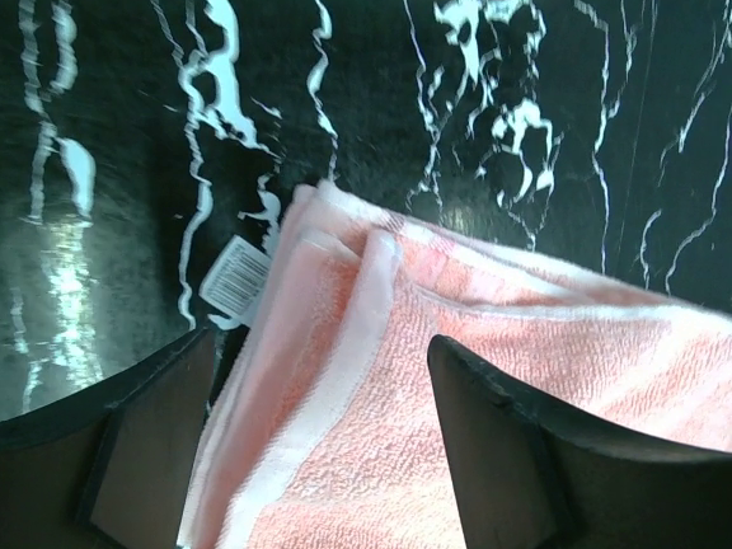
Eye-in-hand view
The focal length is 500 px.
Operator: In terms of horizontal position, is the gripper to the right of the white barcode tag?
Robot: Yes.
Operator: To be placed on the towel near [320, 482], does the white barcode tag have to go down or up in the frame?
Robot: down
